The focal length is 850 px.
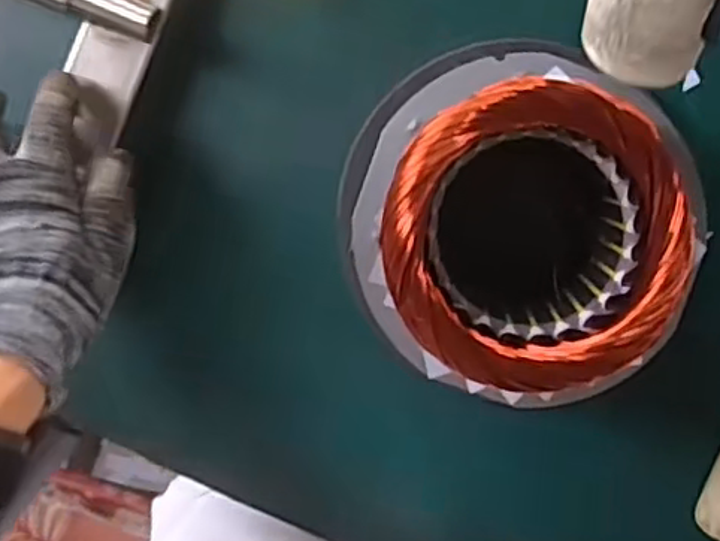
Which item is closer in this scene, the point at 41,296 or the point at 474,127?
the point at 474,127

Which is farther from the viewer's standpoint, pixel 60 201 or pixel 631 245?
pixel 60 201

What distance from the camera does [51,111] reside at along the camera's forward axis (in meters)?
0.426

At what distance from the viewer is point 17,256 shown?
39.6 centimetres

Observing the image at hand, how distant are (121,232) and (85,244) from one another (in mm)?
23

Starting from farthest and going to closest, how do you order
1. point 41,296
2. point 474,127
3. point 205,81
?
point 205,81, point 41,296, point 474,127

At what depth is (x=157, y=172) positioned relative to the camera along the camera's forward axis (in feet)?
1.554

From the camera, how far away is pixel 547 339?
0.364 m

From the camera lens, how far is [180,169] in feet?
1.559

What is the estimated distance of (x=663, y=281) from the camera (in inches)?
13.19

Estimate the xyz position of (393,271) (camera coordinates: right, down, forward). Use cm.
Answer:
(1.4, 0.0, 34.0)

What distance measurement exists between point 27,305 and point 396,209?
0.544 feet

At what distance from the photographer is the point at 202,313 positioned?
0.487m

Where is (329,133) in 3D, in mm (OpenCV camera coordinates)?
(-17, -78, 489)

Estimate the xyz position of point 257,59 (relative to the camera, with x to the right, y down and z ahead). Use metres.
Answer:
(-0.055, -0.117, 0.473)

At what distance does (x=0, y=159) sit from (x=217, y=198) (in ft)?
0.359

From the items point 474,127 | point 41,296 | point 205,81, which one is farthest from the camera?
point 205,81

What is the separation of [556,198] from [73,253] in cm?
23.4

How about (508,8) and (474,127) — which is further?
(508,8)

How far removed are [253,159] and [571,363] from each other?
0.737ft

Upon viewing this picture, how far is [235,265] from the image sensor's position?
49.0 centimetres

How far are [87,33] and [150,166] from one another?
76 millimetres

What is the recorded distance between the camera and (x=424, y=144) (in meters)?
0.344
